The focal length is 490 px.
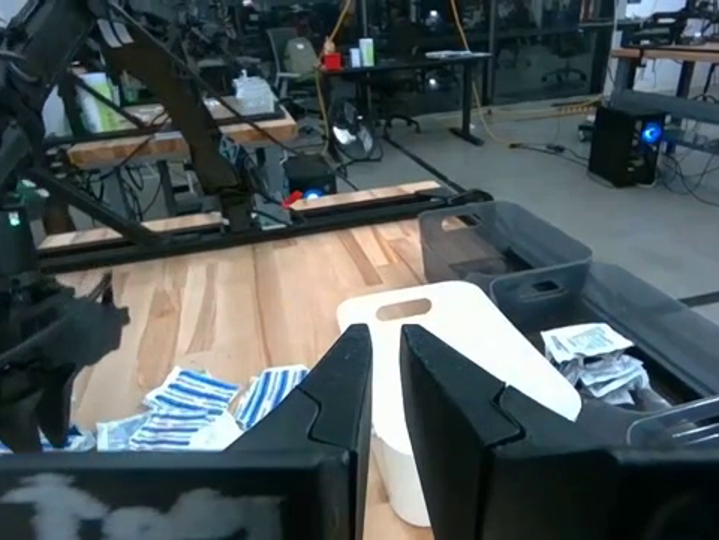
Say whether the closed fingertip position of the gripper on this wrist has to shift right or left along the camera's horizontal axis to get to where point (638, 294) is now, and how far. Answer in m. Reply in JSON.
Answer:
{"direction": "right", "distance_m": 0.253}

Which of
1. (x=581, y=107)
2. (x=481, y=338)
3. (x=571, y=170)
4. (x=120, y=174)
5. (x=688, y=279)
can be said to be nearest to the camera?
(x=481, y=338)

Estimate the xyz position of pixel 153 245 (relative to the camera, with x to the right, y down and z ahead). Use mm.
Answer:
(-332, -40, 777)

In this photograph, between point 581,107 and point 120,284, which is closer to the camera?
point 120,284

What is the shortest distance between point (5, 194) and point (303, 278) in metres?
0.392

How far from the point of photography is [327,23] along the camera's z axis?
3923 millimetres

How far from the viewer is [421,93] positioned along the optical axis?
465.4 cm

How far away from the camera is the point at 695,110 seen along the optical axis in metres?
3.027

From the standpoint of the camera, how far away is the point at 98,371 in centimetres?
51.3

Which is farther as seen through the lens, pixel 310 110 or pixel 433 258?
pixel 310 110

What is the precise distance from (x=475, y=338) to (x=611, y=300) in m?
0.167

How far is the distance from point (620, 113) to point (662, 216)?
80.9 cm

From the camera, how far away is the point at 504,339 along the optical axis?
0.396 m

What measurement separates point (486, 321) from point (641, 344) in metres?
0.160

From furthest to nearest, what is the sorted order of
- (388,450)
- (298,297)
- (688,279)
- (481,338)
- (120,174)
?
(688,279), (120,174), (298,297), (481,338), (388,450)

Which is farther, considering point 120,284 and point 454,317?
point 120,284

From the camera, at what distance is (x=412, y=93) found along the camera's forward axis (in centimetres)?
463.0

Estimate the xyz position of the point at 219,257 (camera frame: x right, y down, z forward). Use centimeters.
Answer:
(-21.9, -2.0, 75.8)

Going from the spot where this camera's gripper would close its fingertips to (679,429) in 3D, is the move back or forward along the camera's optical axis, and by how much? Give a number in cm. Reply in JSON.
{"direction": "forward", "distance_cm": 20.5}

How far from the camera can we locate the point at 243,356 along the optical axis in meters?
0.522

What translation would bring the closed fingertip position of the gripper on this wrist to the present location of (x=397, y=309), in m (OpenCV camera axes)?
(0.028, 0.020, 0.360)

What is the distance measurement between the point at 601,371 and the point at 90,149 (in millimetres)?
1759

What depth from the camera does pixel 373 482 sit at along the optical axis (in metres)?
0.370

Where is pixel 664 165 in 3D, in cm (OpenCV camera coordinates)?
(214.6, -73.3, 345.1)

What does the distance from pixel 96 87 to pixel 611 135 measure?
3.145 m

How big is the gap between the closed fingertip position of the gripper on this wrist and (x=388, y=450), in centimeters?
22.3

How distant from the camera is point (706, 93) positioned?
330.1cm
